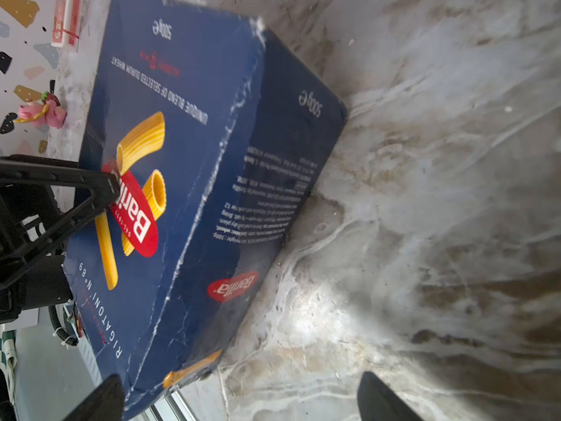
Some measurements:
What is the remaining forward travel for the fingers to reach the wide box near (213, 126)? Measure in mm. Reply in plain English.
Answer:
The wide box near (213, 126) lies ahead of the gripper tips, along the gripper axis, by 44 millimeters.
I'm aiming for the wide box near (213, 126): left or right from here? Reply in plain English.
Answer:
With the gripper as reference, the wide box near (213, 126) sits to the left.
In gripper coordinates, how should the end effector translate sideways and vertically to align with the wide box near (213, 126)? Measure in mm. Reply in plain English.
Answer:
Aligning the claw with the wide box near (213, 126) in the gripper's frame takes 11 millimeters to the left and 78 millimeters up.
